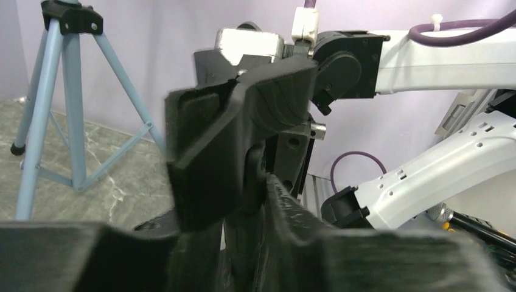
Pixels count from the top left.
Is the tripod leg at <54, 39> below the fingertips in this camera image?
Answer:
no
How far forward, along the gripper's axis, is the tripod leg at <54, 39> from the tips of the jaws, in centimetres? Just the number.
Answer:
17.8
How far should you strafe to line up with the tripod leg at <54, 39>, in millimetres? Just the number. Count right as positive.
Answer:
-209
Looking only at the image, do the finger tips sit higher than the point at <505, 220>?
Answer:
yes
